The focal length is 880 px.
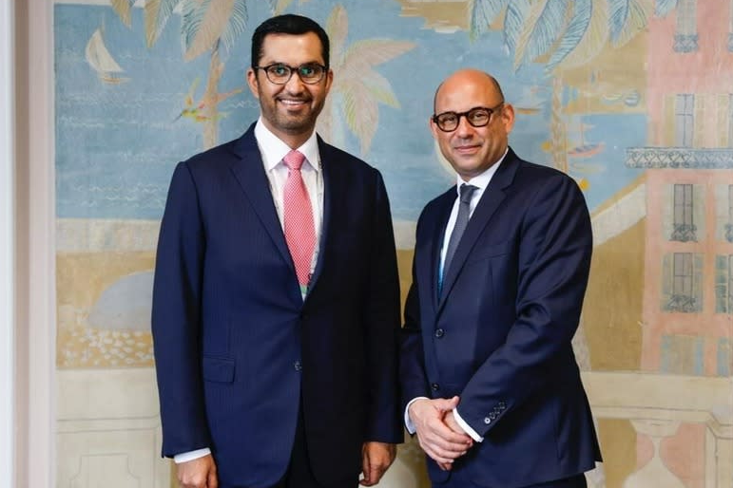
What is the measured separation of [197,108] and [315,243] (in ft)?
2.96

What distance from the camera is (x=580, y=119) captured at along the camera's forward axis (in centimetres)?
287

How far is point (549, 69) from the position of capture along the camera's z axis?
2.87 metres

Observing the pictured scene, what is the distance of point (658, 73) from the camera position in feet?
9.35

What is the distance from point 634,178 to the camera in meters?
2.87

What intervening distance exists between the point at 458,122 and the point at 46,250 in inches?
56.5

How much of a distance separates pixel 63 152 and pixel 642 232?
1886 mm

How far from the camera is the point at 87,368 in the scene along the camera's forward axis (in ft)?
9.26

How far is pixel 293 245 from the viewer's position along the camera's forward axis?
215 cm

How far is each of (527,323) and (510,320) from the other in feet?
0.31

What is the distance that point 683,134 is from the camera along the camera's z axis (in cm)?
284

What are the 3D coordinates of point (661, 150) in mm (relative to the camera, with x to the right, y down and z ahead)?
(956, -304, 2853)

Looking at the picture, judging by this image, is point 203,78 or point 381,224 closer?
point 381,224

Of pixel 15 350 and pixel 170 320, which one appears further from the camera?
pixel 15 350

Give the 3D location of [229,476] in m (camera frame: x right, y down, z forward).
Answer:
(-0.33, 0.56, 2.10)

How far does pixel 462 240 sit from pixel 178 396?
2.57 ft

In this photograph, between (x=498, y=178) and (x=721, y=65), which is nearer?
(x=498, y=178)

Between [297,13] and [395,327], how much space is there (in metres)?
1.15

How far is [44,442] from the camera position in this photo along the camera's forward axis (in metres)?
2.83

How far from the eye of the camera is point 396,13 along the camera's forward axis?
2878 mm

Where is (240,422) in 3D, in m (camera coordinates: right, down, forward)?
(-0.30, 0.43, 2.10)
